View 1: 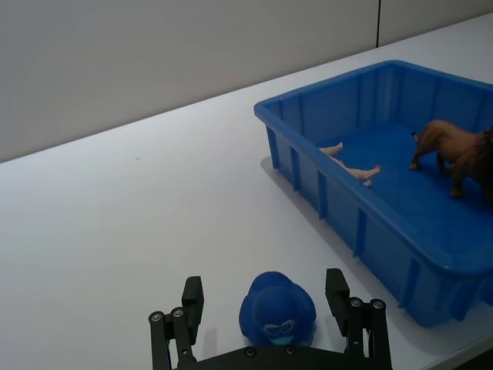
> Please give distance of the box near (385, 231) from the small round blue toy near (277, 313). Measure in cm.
7.2 centimetres.
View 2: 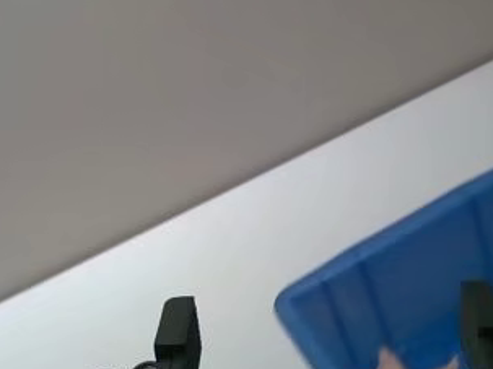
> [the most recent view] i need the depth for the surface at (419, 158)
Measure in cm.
52.7 centimetres.
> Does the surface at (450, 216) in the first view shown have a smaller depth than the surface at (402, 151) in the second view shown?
Yes.
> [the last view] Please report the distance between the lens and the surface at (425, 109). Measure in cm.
58.8 centimetres.
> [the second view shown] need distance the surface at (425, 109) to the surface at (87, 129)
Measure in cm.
30.3 centimetres.
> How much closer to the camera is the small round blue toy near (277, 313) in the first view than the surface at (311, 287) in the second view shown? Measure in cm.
18.1 centimetres.
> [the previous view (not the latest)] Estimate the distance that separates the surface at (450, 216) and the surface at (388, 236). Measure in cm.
10.1 centimetres.
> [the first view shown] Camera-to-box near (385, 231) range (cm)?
16.1 centimetres.
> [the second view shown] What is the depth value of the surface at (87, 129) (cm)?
52.8 centimetres.
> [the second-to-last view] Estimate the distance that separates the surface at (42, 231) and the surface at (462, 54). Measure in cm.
64.8 centimetres.
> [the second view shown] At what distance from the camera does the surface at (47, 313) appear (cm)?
51.9 centimetres.
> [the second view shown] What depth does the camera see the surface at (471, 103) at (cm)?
57.1 centimetres.
